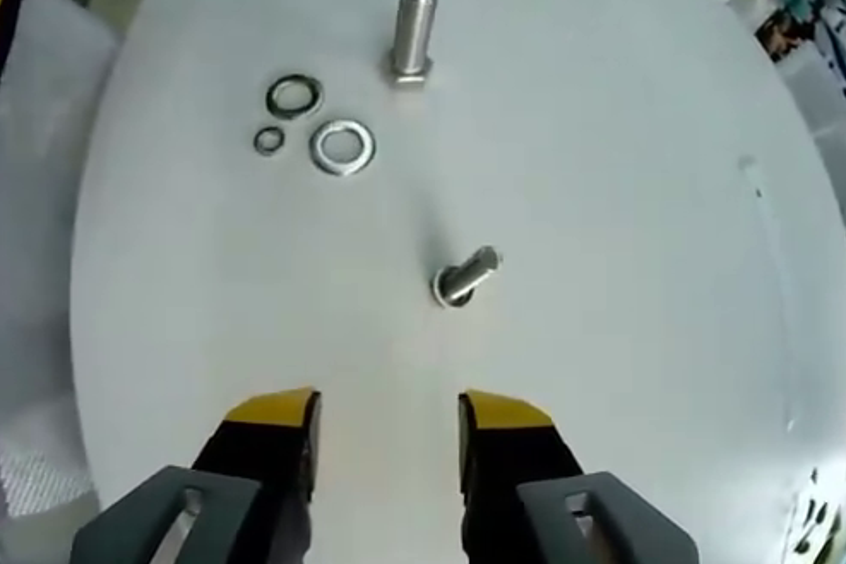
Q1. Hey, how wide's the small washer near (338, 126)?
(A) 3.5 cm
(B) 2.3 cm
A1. A

